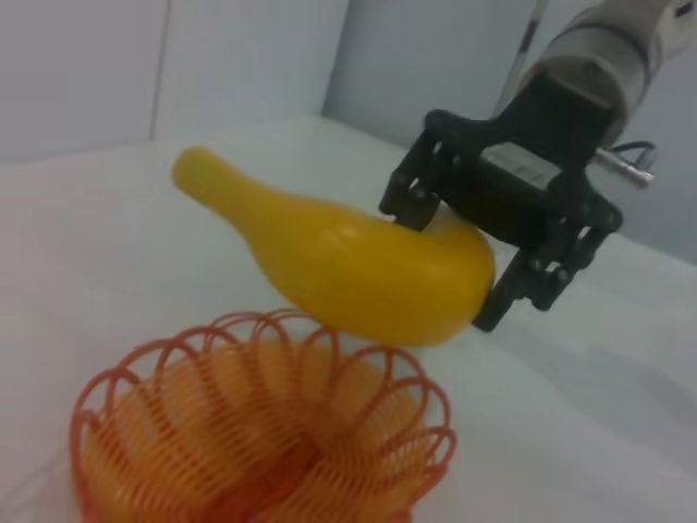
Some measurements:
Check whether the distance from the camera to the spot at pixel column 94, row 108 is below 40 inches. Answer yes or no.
yes
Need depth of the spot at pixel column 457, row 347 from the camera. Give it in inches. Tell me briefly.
Somewhere near 18.1 inches.
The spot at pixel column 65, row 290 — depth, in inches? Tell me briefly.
Maybe 15.7 inches.
